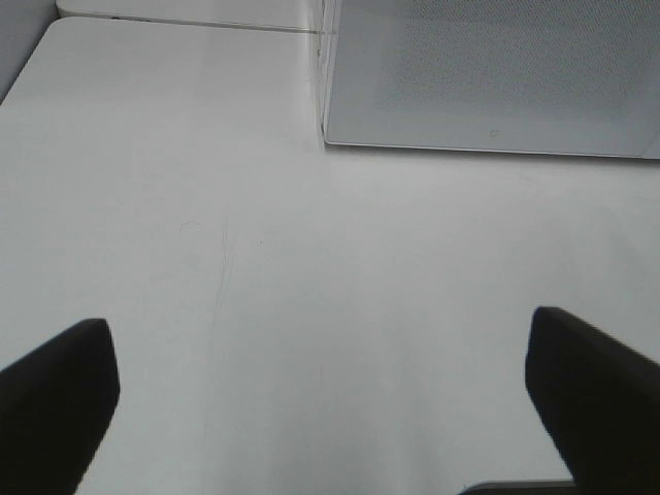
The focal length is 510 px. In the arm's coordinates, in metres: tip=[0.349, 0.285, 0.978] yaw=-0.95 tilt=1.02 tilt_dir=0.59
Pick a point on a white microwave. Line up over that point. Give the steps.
White microwave: at (485, 73)
Spot straight below the gripper: below the picture
Error right in the picture ~ 0.158 m
Error up in the picture ~ 0.352 m
Picture right, in the arm's axes = (cos(yaw), sin(yaw)) = (cos(-0.95), sin(-0.95)) = (0.582, -0.813)
Picture up, in the arm's axes = (-sin(yaw), cos(yaw)) = (0.813, 0.582)
Move = error right * picture right + error up * picture up = 0.158 * (0.582, -0.813) + 0.352 * (0.813, 0.582) = (0.378, 0.076) m
New position = tip + move = (0.349, 0.285) + (0.378, 0.076) = (0.727, 0.361) m
Distance to move = sqrt(0.378**2 + 0.076**2) = 0.386 m
Lined up before the move (within 0.02 m)? 0.386 >= 0.02, so no
